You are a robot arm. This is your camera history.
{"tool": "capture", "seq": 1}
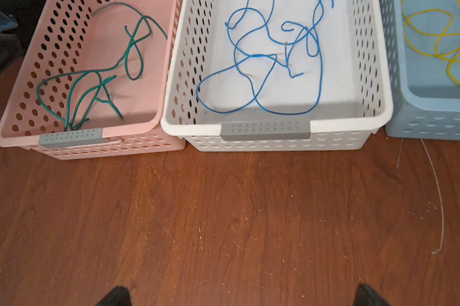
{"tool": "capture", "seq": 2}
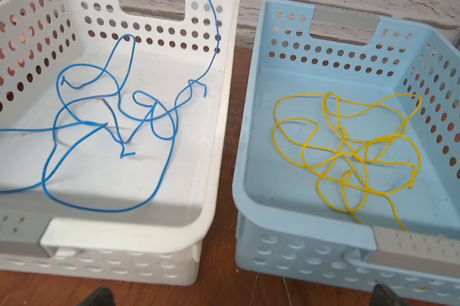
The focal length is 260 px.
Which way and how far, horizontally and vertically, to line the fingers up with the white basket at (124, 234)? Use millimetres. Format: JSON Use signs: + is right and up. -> {"right_mm": -47, "up_mm": 16}
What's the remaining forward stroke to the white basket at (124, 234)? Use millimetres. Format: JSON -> {"value_mm": 15}
